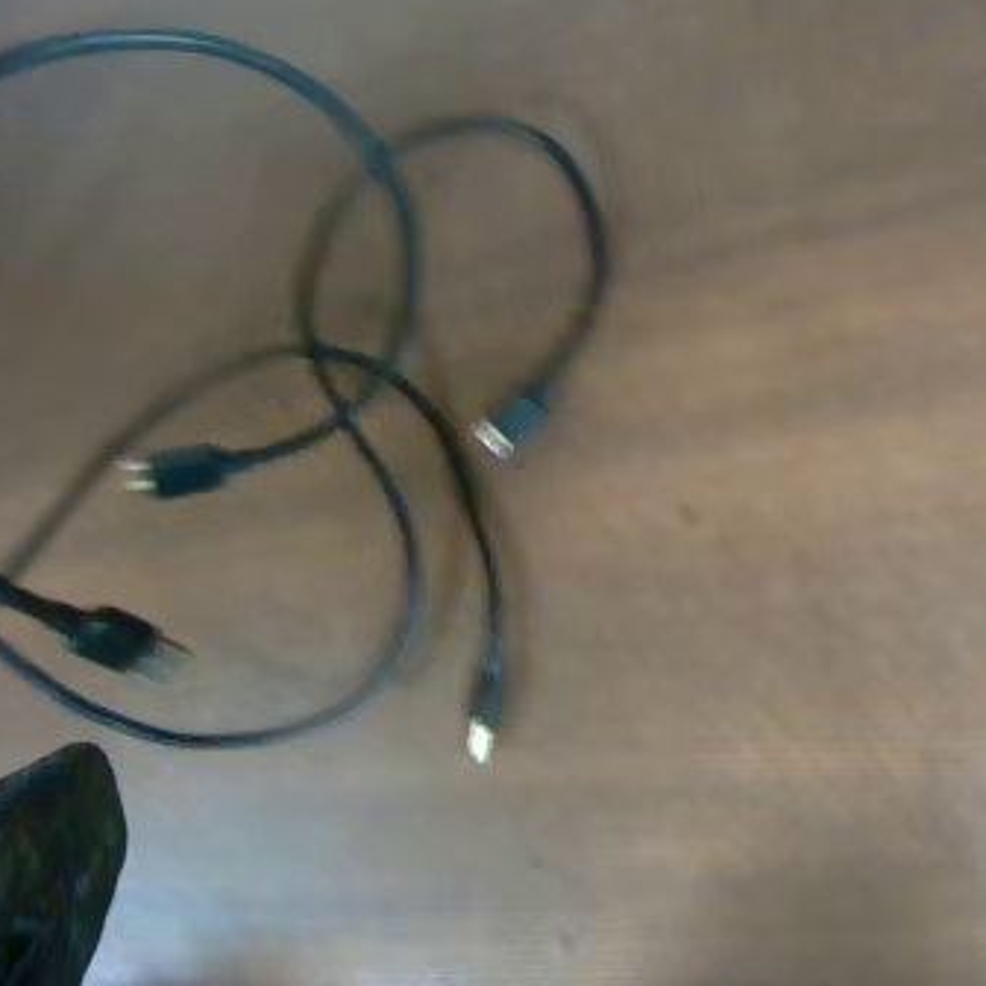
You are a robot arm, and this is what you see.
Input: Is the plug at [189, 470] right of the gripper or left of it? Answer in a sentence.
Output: Measured against the claw, the plug at [189, 470] lies left.
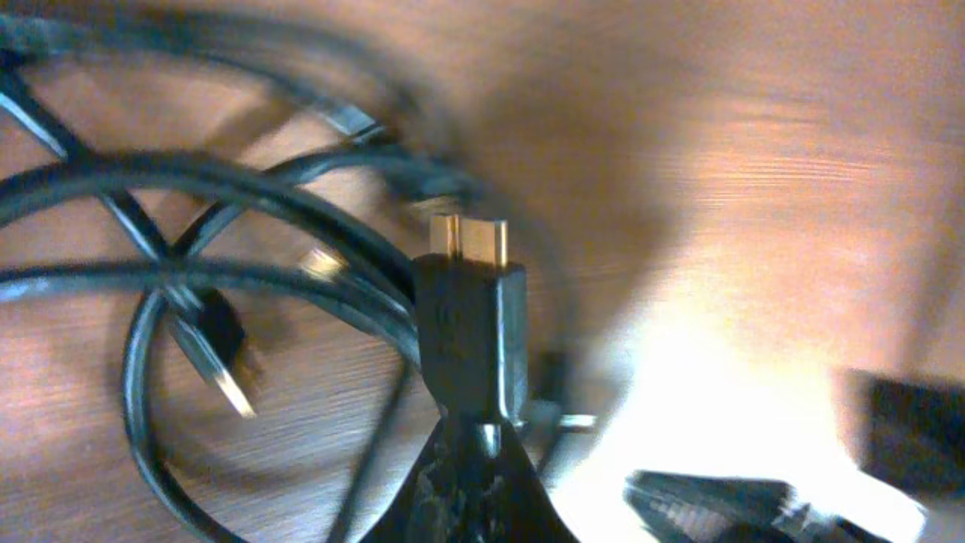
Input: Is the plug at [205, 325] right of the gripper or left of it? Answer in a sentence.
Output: Measured against the claw, the plug at [205, 325] lies left.
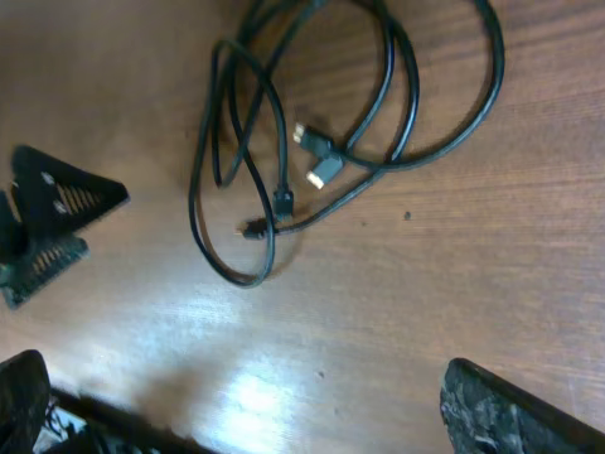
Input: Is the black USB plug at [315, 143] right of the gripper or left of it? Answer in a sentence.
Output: Measured against the claw, the black USB plug at [315, 143] lies right.
